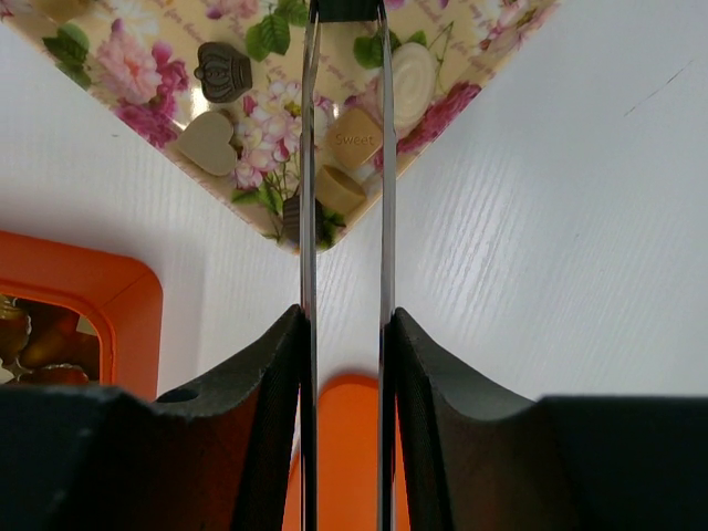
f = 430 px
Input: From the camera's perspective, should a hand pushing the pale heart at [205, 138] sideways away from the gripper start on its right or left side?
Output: Right
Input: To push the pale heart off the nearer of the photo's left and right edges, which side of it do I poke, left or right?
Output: Right
